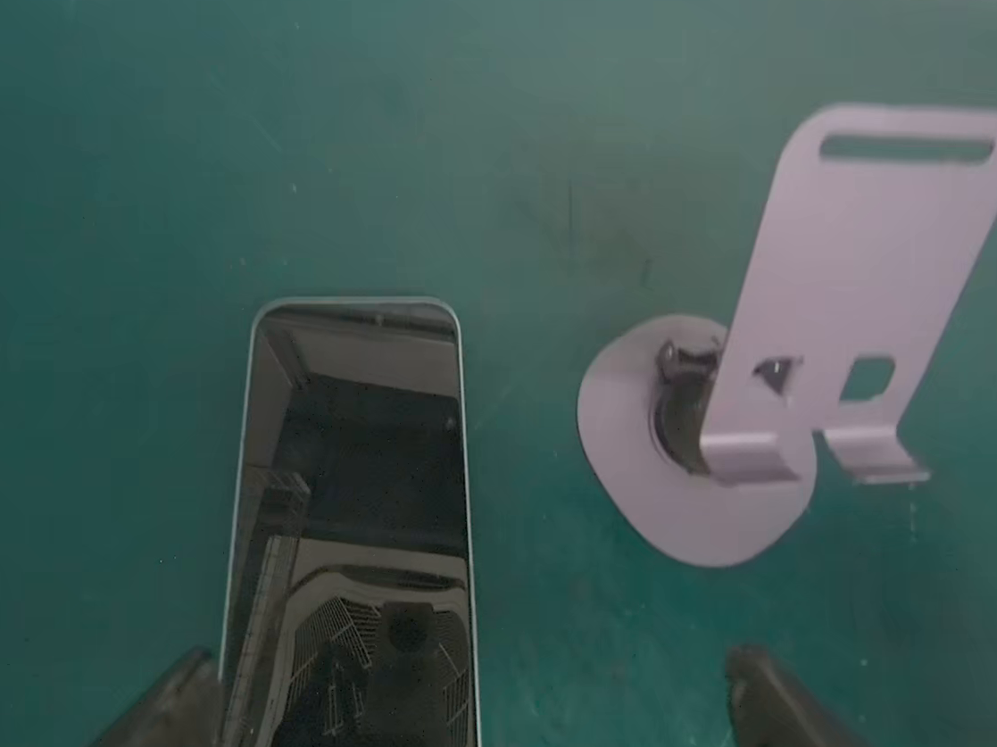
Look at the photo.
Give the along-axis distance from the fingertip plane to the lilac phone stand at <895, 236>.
6.8 centimeters

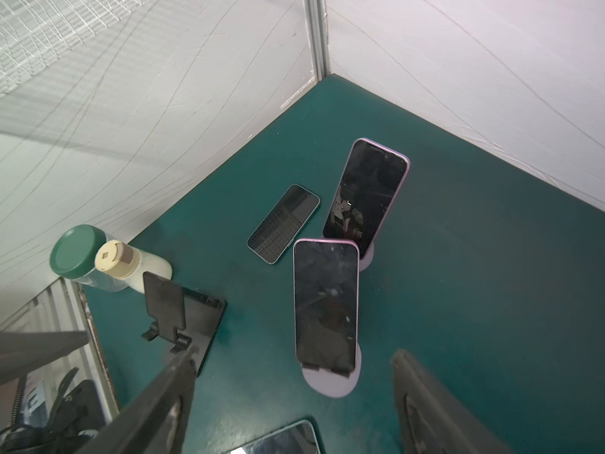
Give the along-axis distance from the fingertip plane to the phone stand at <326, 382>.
15.6 centimeters

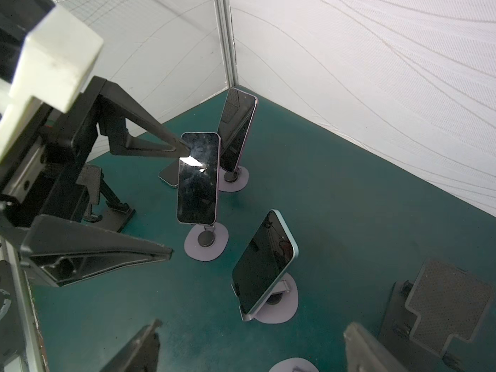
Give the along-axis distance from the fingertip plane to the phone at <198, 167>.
32.4 centimeters

